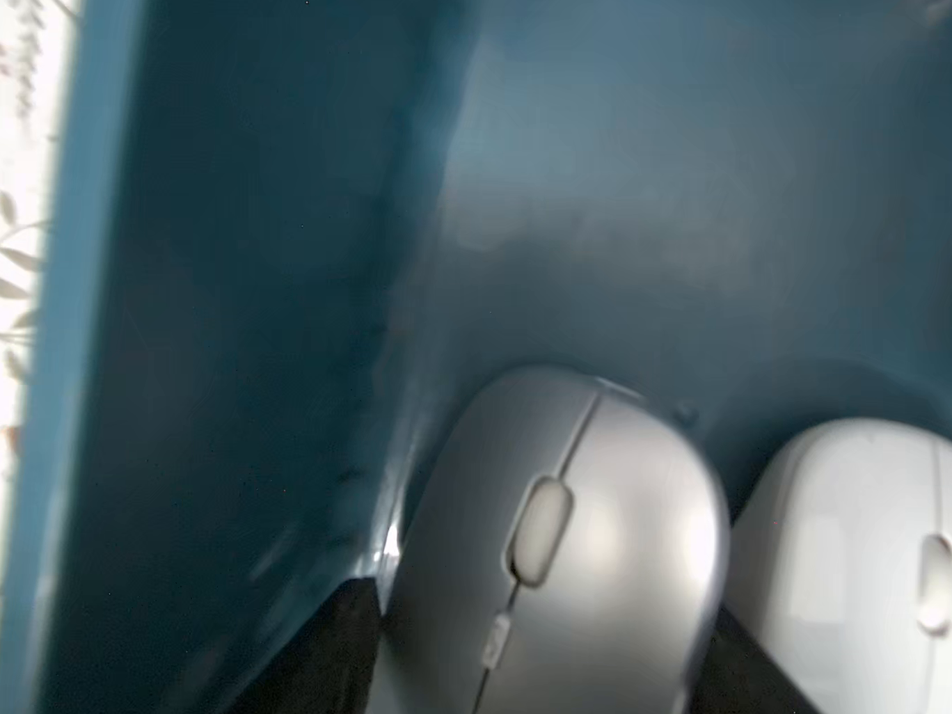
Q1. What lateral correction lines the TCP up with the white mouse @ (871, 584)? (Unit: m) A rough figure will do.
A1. 0.06 m right

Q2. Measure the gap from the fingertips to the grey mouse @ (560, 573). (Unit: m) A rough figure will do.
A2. roughly 0.03 m

